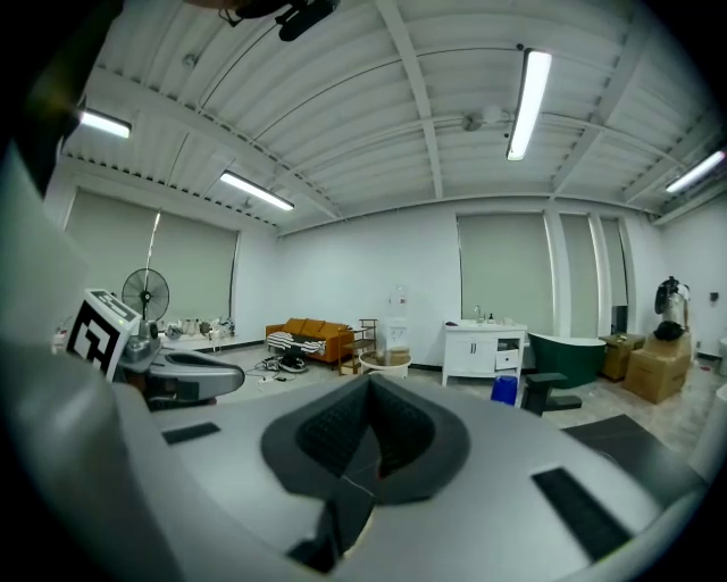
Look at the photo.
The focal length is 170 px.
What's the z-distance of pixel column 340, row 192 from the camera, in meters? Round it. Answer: roughly 2.80 meters
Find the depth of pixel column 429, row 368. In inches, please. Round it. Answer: roughly 101 inches
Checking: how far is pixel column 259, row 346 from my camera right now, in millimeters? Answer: roughly 3583 millimeters
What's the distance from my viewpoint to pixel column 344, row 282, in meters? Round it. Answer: roughly 3.36 meters
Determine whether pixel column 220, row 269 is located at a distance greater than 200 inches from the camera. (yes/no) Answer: no
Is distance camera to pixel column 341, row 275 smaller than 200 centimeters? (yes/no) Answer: no
